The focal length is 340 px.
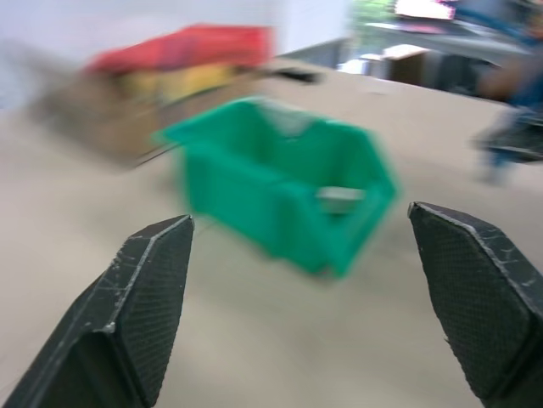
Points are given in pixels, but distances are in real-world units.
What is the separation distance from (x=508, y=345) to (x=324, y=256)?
173 mm

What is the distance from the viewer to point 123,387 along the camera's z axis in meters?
0.062

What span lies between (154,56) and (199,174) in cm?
17.3

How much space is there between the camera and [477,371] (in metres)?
0.069

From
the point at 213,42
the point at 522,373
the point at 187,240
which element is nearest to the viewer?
the point at 522,373

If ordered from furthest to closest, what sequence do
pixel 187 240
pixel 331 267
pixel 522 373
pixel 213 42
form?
pixel 213 42 > pixel 331 267 > pixel 187 240 > pixel 522 373

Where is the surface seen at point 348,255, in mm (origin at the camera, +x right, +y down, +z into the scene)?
(54, 35, 234)

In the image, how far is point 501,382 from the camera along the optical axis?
63 millimetres

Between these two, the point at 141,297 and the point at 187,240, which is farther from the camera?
the point at 187,240

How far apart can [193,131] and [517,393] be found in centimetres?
26.5

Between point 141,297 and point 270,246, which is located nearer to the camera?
point 141,297

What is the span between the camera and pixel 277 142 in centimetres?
34.0

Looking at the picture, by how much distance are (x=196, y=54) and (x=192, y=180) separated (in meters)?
0.176

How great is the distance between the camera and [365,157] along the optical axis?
292 millimetres

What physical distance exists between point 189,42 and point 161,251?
37.4 cm

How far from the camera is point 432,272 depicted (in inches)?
3.40

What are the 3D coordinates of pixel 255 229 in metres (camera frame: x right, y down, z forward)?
(-0.012, 0.020, 0.272)

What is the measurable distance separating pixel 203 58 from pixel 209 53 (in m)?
0.013

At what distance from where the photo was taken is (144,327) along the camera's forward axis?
64 mm

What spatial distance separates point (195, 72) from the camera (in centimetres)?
38.5

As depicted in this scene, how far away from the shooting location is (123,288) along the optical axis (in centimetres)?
6.1

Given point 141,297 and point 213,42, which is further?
point 213,42

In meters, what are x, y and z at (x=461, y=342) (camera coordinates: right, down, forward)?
(0.043, 0.031, 0.074)
